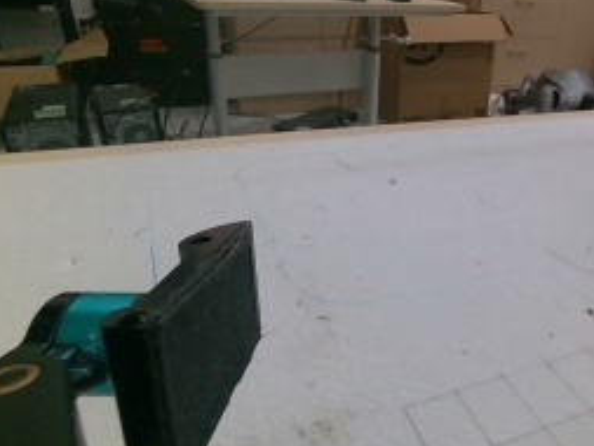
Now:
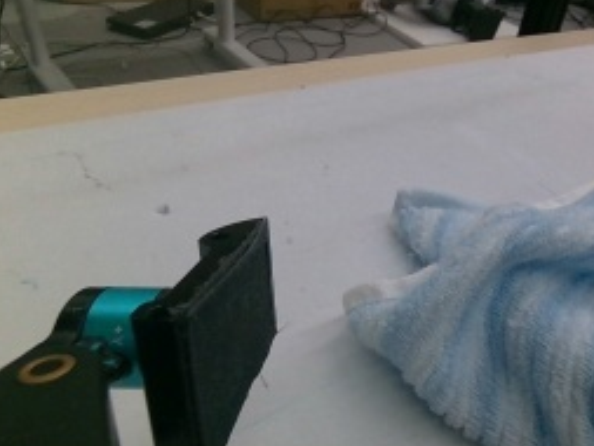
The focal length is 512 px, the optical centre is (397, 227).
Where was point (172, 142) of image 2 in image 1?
[390, 150]
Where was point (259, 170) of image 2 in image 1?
[453, 167]
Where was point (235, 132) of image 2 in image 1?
[431, 148]
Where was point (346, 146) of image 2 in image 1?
[513, 158]
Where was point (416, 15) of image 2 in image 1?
hidden
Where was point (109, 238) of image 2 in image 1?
[362, 193]
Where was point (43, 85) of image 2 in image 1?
hidden
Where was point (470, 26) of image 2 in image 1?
hidden
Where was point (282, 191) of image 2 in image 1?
[472, 178]
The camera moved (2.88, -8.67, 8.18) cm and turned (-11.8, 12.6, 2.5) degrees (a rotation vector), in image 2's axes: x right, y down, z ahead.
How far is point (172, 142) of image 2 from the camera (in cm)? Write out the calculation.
Match in image 1: (390, 150)
Lens distortion: small
Corrected for the turn = (390, 150) rotated by (11.8, -12.6, -2.5) degrees = (265, 36)
Parallax in y = 36 - 142 = -106 px
Pixels from centre = 36 - 227 = -191 px
Depth = (focal length * move down - pixels from centre * move ahead) / parallax = (512 * (-8.67) - (-191) * 8.18) / (-106) = (-4439.04 - (-1562.38)) / (-106) = -2876.66 / (-106) = 27.1 cm
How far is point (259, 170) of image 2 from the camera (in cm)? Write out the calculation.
Match in image 1: (453, 167)
Lens distortion: small
Corrected for the turn = (453, 167) rotated by (11.8, -12.6, -2.5) degrees = (334, 55)
Parallax in y = 55 - 170 = -115 px
Pixels from centre = 55 - 227 = -172 px
Depth = (focal length * move down - pixels from centre * move ahead) / parallax = (512 * (-8.67) - (-172) * 8.18) / (-115) = (-4439.04 - (-1406.96)) / (-115) = -3032.08 / (-115) = 26.4 cm
